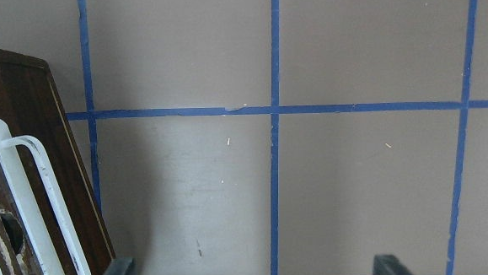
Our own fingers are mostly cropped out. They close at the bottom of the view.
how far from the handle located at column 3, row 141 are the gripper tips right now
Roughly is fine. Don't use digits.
Two hundred ninety-one millimetres.
